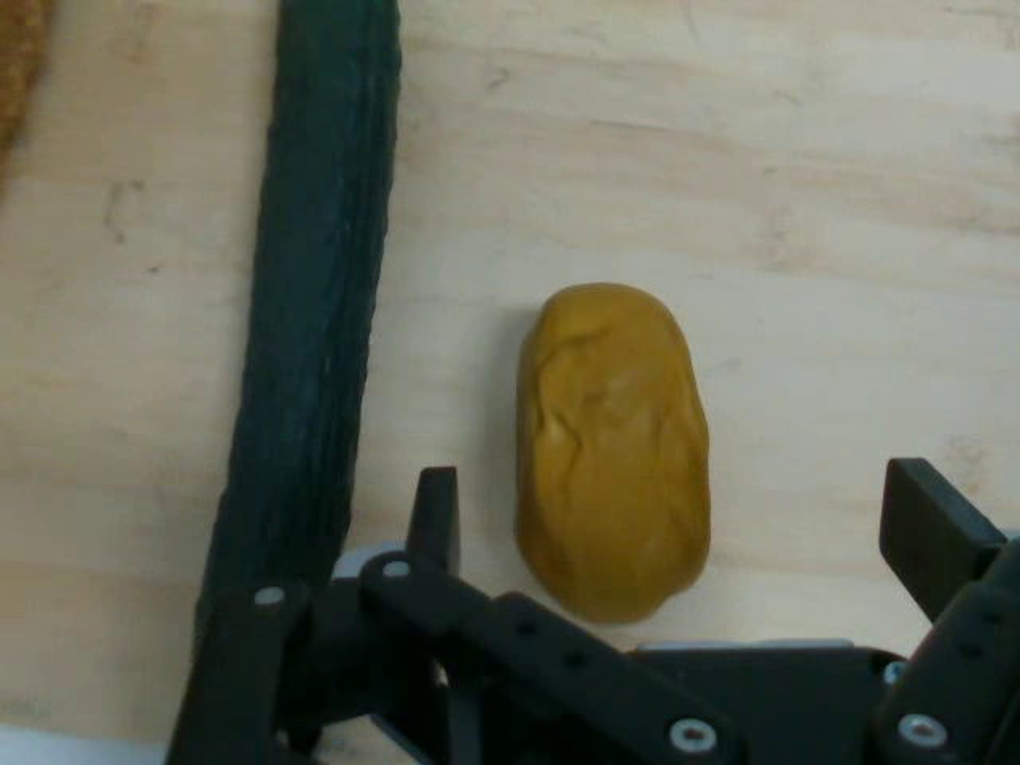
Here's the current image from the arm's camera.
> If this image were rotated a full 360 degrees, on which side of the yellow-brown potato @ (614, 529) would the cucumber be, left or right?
left
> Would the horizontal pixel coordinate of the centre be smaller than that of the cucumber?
no
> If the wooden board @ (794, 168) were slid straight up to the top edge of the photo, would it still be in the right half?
yes
